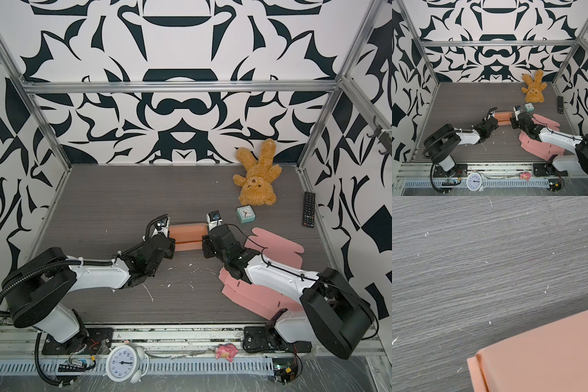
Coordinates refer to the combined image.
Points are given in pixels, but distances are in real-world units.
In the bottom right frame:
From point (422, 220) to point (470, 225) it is 6 centimeters.
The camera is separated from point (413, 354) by 20 centimeters.
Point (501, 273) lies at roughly 24 centimeters from the camera.
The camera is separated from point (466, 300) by 23 centimeters.
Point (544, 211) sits 29 centimeters from the camera.
